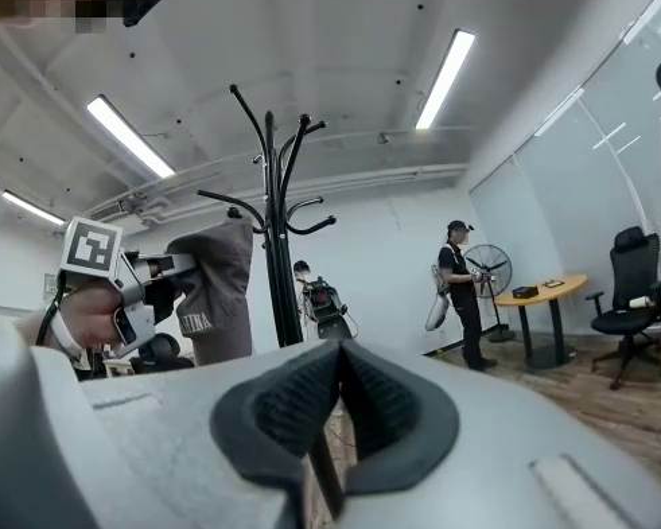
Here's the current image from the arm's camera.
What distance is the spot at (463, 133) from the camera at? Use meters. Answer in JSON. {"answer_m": 2.712}
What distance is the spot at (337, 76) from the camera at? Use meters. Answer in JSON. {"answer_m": 2.064}
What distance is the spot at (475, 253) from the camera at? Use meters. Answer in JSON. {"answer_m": 2.903}
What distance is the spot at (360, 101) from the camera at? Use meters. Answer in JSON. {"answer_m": 2.529}
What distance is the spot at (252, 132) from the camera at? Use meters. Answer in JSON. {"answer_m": 2.767}
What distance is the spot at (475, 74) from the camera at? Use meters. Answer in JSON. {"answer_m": 1.641}
